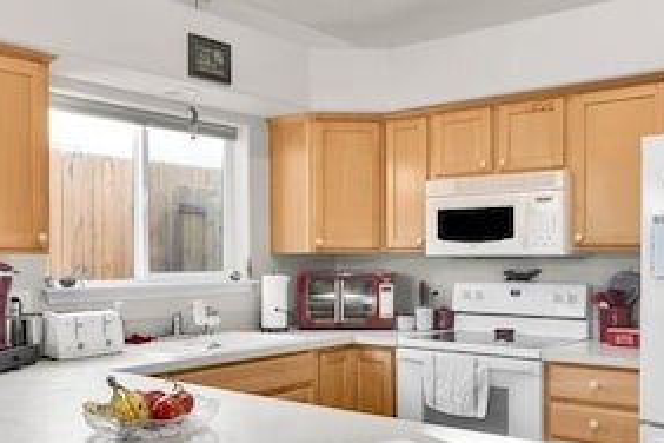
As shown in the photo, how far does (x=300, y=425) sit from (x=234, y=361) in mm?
1553

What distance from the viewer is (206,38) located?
11.5ft

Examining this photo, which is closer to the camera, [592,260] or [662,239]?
[662,239]

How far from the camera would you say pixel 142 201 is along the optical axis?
3.83 metres

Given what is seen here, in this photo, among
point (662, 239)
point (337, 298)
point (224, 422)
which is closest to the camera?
point (224, 422)

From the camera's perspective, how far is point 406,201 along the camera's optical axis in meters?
4.11

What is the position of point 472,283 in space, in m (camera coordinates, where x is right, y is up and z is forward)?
(0.78, -0.35, 4.08)

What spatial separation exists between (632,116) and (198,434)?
100 inches

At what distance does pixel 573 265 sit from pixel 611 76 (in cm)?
100

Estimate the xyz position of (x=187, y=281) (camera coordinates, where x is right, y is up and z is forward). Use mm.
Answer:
(-764, -325, 3956)

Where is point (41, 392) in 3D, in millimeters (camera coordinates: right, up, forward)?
(-892, -529, 2291)

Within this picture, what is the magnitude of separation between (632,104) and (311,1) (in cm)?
175

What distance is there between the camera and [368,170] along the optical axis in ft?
13.8

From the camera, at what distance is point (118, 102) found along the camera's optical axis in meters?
3.66

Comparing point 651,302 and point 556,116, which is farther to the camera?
point 556,116

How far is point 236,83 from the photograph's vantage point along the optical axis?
366 cm

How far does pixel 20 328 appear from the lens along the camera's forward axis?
2916 mm

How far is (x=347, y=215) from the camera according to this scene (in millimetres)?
4177

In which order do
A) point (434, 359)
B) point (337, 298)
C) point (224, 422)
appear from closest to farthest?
point (224, 422)
point (434, 359)
point (337, 298)

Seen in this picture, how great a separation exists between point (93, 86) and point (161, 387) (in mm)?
1983

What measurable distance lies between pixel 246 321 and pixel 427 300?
106 cm

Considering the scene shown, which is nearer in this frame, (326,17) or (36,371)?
(36,371)

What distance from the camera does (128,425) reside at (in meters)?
1.63
